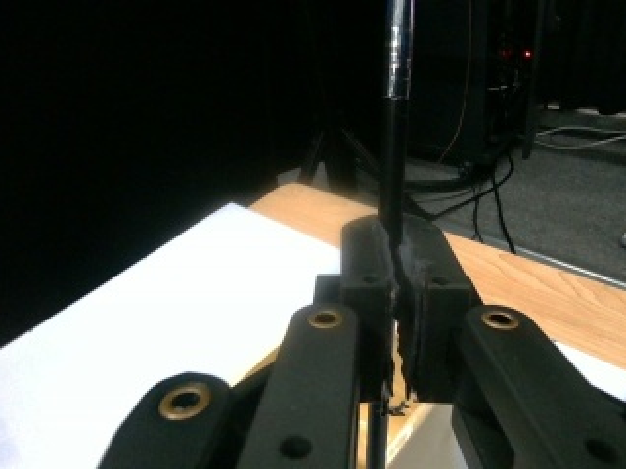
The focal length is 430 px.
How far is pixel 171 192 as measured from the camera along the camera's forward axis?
3.155 ft

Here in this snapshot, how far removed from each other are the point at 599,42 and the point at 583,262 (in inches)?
42.20

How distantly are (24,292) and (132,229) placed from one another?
0.708 feet

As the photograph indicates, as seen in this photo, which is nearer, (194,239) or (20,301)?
(194,239)

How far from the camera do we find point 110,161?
84.3 cm

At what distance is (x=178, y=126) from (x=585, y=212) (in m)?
1.255

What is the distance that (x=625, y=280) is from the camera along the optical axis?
3.553 ft

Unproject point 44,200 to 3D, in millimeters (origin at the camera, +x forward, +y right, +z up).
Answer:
(760, -458, 59)

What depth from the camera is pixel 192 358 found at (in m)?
0.361

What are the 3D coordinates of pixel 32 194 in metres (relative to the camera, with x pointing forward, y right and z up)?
(0.746, -0.468, 0.067)

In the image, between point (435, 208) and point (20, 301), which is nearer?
point (20, 301)

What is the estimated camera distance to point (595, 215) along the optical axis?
1.305 m

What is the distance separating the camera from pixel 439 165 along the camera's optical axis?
5.536 feet

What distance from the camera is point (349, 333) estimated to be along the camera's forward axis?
6.9cm

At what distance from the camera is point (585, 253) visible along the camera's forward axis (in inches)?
46.94

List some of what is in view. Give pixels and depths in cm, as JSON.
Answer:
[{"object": "rod", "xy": [392, 155], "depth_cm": 9.6}]

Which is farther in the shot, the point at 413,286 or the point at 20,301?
the point at 20,301
